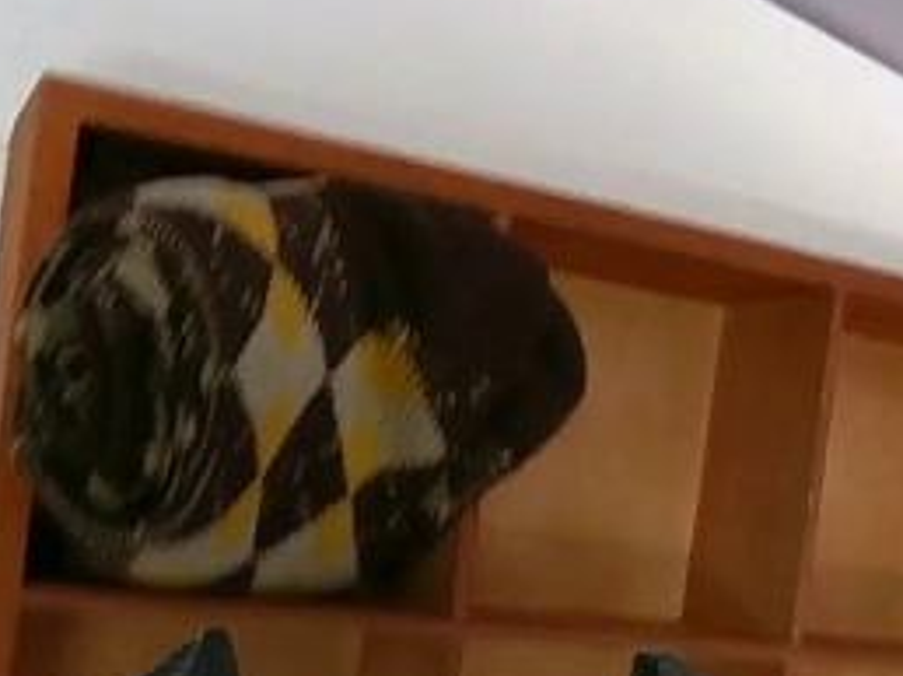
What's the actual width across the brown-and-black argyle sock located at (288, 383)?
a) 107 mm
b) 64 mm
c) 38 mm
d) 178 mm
a) 107 mm
